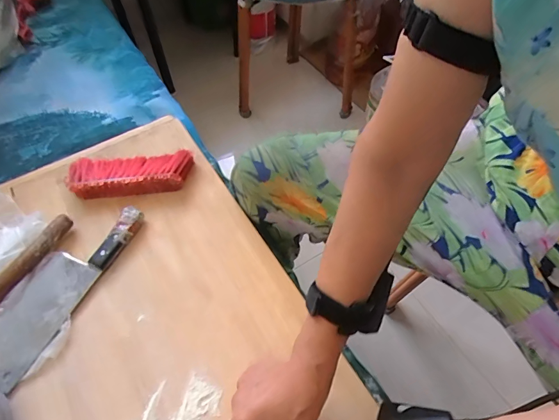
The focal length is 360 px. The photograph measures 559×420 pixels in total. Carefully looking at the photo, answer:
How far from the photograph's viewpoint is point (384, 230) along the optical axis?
32.4cm

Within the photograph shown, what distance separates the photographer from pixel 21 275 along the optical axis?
0.488 meters

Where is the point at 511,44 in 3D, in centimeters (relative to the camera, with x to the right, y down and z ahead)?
(13.9, -9.9, 22.1)

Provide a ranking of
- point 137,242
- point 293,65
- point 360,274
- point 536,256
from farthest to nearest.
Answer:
1. point 293,65
2. point 137,242
3. point 536,256
4. point 360,274

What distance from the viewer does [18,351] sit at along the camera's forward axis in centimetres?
44.8

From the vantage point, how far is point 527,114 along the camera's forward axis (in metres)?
0.259

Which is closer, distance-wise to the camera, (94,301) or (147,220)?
(94,301)

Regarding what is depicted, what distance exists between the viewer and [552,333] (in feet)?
1.170

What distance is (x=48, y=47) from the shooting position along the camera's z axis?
31.68 inches

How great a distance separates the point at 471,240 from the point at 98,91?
0.724 meters

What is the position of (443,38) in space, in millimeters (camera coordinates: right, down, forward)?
(105, -110, 236)

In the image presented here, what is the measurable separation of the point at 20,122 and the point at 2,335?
0.423 metres

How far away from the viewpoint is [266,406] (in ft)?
1.132

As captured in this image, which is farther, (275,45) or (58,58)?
(275,45)

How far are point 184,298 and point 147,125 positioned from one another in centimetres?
35.2

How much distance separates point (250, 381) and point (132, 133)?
1.602 ft

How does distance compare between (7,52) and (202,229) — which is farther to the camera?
(7,52)

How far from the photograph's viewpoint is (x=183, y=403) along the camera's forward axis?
1.372 feet

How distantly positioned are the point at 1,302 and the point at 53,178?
8.65 inches

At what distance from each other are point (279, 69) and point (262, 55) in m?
0.152

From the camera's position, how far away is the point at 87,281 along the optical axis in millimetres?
492

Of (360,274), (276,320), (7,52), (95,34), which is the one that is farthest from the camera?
(95,34)

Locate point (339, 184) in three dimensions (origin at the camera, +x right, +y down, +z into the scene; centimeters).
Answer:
(7.5, -3.2, 46.0)
